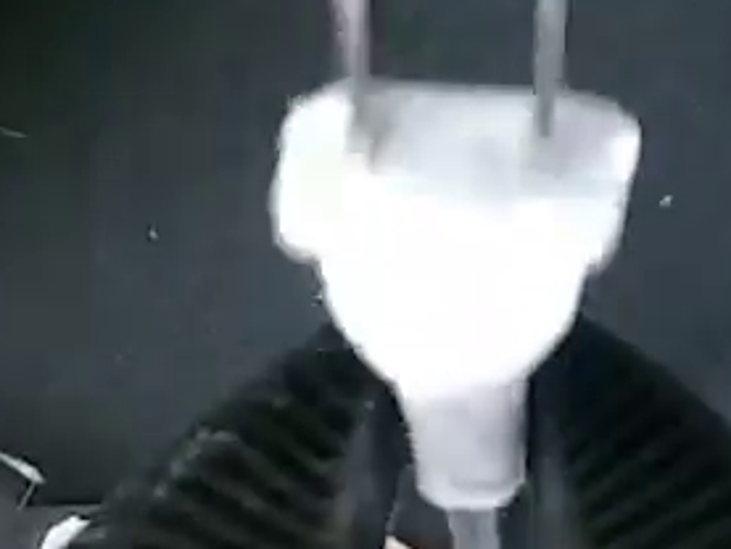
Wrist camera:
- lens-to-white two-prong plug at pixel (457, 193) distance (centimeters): 11.1
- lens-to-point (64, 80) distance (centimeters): 20.1
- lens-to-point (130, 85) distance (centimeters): 20.0
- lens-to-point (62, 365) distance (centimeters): 24.4
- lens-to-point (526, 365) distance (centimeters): 11.7
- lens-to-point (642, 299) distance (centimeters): 20.7
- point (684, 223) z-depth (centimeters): 19.5
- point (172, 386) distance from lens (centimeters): 24.3
